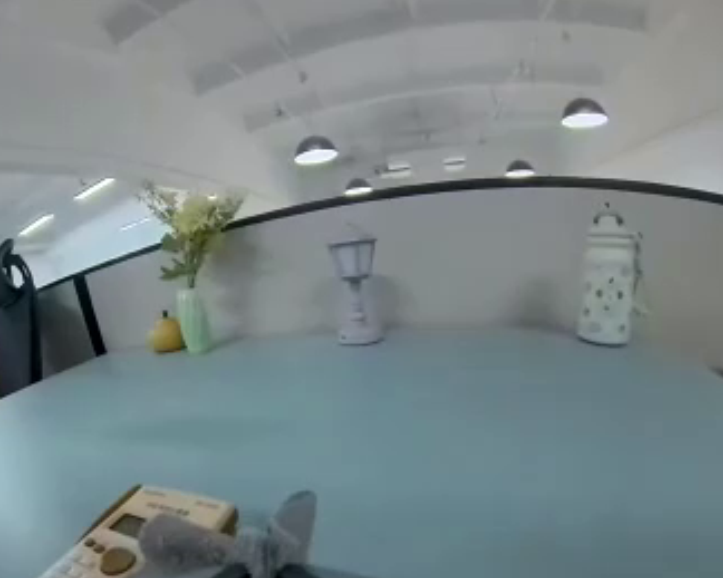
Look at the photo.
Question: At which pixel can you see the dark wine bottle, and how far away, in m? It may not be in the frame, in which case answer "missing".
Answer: missing

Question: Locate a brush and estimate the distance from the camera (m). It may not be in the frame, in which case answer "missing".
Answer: missing

